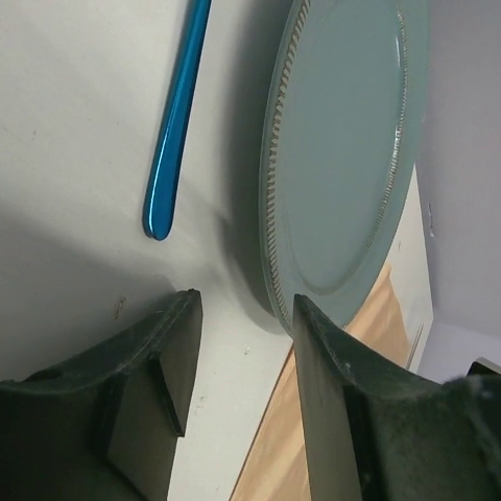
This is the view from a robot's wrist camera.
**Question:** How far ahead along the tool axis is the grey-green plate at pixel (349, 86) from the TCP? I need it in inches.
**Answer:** 5.1

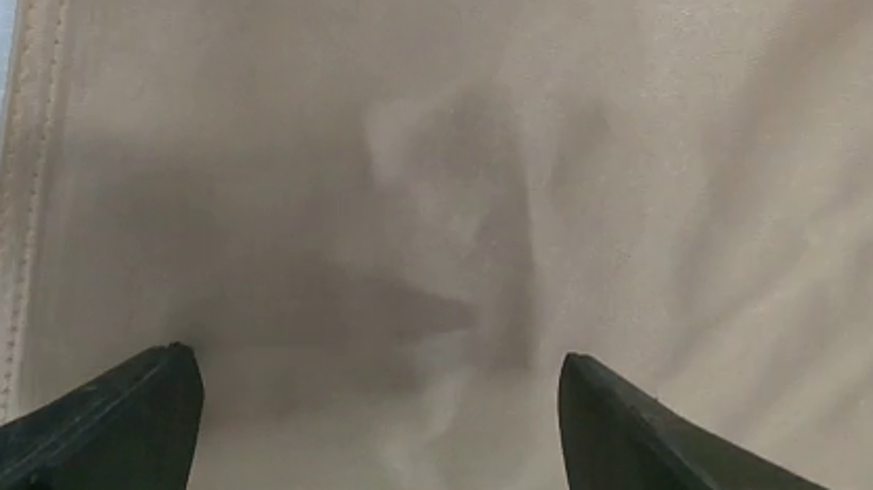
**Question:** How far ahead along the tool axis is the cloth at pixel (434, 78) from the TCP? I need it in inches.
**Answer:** 1.3

